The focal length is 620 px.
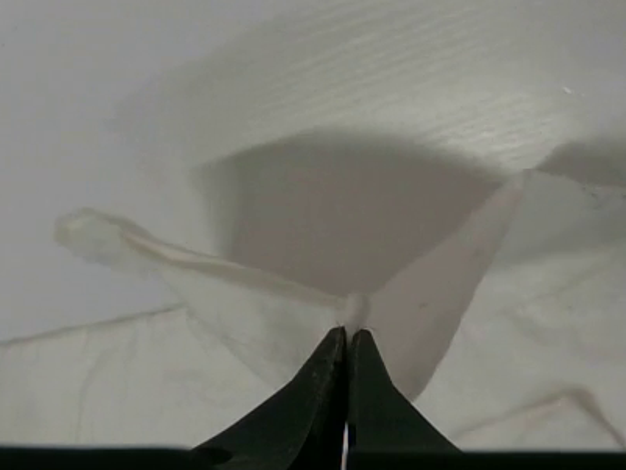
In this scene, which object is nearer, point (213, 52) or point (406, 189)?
point (406, 189)

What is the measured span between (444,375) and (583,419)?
6.1 centimetres

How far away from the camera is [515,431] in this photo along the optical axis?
255 millimetres

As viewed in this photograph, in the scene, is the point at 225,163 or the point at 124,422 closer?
the point at 225,163

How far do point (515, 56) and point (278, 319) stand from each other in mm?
162

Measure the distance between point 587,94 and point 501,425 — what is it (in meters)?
0.142

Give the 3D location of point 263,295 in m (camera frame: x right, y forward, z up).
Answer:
(-0.024, 0.304, -0.030)

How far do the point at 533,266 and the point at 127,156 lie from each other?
0.211 meters

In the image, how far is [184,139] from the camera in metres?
0.305

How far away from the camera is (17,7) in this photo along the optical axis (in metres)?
0.338

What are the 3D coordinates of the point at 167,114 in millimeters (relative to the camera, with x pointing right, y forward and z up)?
(-69, 307, 58)

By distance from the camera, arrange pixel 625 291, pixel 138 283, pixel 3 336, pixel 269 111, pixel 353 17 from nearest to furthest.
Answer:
pixel 625 291 → pixel 353 17 → pixel 269 111 → pixel 138 283 → pixel 3 336

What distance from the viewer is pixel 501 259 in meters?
0.239

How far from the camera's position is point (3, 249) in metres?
0.401

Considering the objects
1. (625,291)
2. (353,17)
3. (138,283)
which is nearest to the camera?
(625,291)

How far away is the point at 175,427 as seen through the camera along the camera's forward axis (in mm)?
364

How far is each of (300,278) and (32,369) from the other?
23.4cm

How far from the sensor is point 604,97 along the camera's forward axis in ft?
0.678

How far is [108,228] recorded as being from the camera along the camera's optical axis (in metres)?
0.349

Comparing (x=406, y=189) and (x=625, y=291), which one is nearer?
(x=625, y=291)

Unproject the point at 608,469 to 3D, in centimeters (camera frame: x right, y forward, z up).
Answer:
(1.6, 3.2, -1.3)

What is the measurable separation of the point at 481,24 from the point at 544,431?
16.7 centimetres

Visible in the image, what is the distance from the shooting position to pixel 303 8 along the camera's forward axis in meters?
0.255
